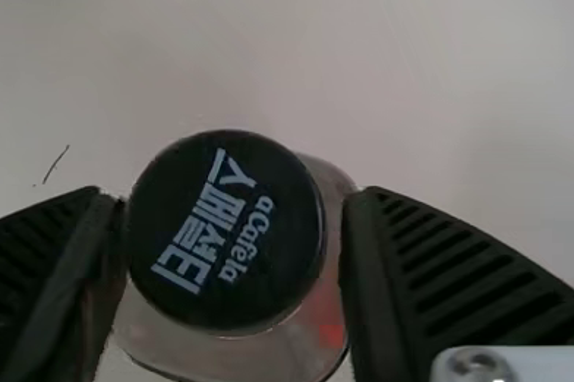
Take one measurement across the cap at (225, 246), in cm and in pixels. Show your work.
True size ≈ 3.8 cm
Endpoints: (225, 130), (225, 331)
Size in pixels = 331 - 130 = 201 px
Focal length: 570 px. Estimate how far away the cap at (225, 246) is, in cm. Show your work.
Distance = focal length · true size / size in pixels = 570 · 3.8 / 201 = 10.8 cm
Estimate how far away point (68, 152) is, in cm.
28.5
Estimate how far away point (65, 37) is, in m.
0.304
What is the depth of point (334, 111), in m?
0.291
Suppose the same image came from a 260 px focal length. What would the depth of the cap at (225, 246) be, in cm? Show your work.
Distance = focal length · true size / size in pixels = 260 · 3.8 / 201 = 4.9 cm
